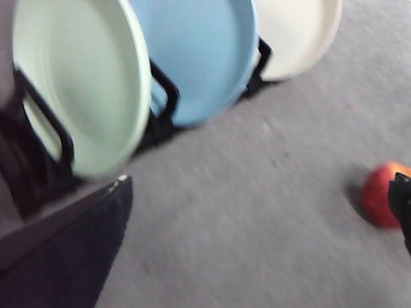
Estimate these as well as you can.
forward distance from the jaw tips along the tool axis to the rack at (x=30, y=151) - 23.4 centimetres
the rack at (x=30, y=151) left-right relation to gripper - Left
